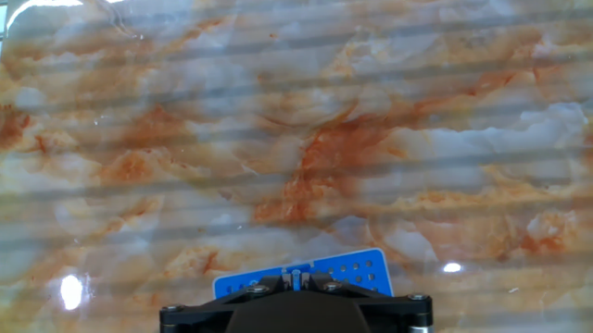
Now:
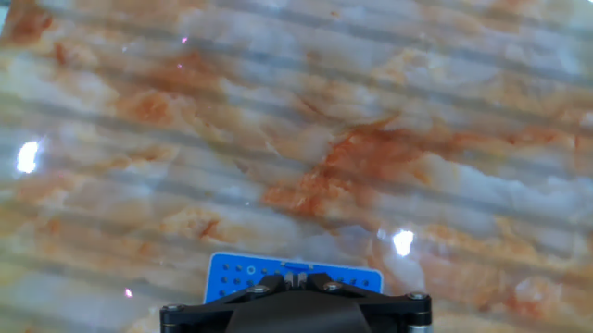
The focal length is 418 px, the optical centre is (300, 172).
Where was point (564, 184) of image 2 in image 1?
[539, 116]
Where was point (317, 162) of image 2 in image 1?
[294, 169]
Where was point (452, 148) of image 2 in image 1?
[417, 117]
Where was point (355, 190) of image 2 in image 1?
[337, 183]
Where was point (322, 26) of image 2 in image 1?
[264, 49]
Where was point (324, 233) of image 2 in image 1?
[321, 233]
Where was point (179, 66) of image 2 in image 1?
[147, 122]
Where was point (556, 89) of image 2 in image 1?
[498, 33]
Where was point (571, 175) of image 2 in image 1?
[542, 105]
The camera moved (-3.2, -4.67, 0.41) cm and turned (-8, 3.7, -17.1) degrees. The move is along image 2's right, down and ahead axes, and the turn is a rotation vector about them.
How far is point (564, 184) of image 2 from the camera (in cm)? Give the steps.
Same point in image 1: (539, 116)
Lens distortion: small
Without the rotation = (539, 116) rotated by (8, -3.7, 17.1) degrees = (522, 128)
Disparity in y = 128 − 184 = -56 px
Pixels from centre = 128 − 172 = -44 px
Depth = (focal length × move down − pixels from centre × move ahead) ÷ disparity = (418 × (-4.67) − (-44) × 0.41) ÷ (-56) = (-1952.06 − (-18.04)) ÷ (-56) = -1934.02 ÷ (-56) = 34.5 cm
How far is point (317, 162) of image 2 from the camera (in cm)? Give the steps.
Same point in image 1: (294, 169)
Lens distortion: small
Without the rotation = (294, 169) rotated by (8, -3.7, 17.1) degrees = (277, 105)
Disparity in y = 105 − 162 = -57 px
Pixels from centre = 105 − 172 = -67 px
Depth = (focal length × move down − pixels from centre × move ahead) ÷ disparity = (418 × (-4.67) − (-67) × 0.41) ÷ (-57) = (-1952.06 − (-27.47)) ÷ (-57) = -1924.59 ÷ (-57) = 33.8 cm
